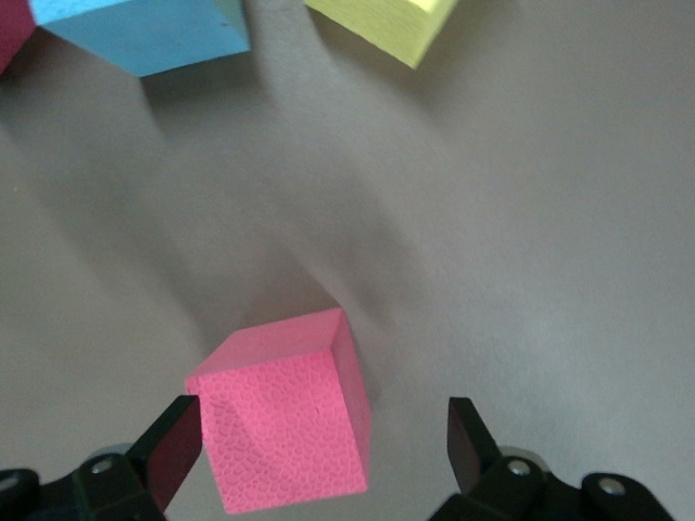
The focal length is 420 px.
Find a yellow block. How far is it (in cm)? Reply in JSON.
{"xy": [402, 27], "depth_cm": 16.1}
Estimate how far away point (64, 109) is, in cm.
21.0
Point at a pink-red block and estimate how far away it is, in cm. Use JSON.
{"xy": [280, 388], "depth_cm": 16.0}
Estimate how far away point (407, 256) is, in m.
0.210
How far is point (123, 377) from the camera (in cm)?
23.0
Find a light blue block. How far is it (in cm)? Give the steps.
Position in the image: (148, 37)
Endpoints: (62, 37), (248, 37)
Size in pixels = 248 - 62 = 186 px
Physical size: about 7.3 cm
Distance = focal length * physical size / size in pixels = 420 * 7.3 / 186 = 16.5 cm
